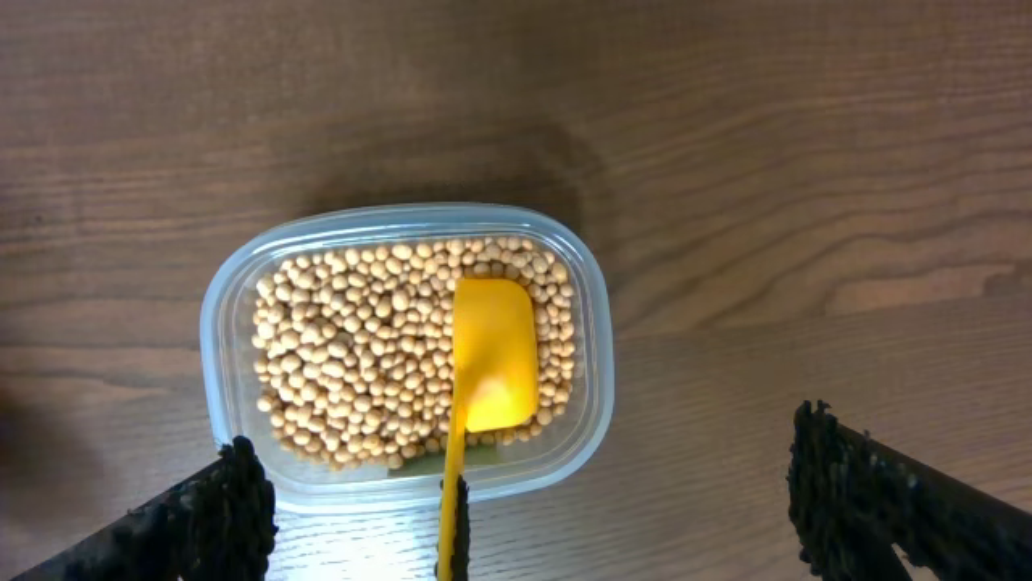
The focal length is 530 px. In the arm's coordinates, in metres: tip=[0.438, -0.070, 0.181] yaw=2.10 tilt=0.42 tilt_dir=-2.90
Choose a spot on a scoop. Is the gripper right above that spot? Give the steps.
Scoop: at (492, 325)
Going straight down, the gripper lands at: (476, 369)
Error right in the picture ≈ 0.006 m
Error up in the picture ≈ 0.017 m
Picture right, in the arm's axes = (cos(yaw), sin(yaw)) = (cos(2.10), sin(2.10)) = (-0.505, 0.863)
Picture up, in the arm's axes = (-sin(yaw), cos(yaw)) = (-0.863, -0.505)
Move = error right × picture right + error up × picture up = 0.006 × (-0.505, 0.863) + 0.017 × (-0.863, -0.505) = (-0.018, -0.003) m
New position = tip + move = (0.438, -0.070) + (-0.018, -0.003) = (0.420, -0.073) m
Distance to move = √((-0.018)² + (-0.003)²) = 0.018 m
Lined up (within 0.02 m)? 0.018 < 0.02, so yes
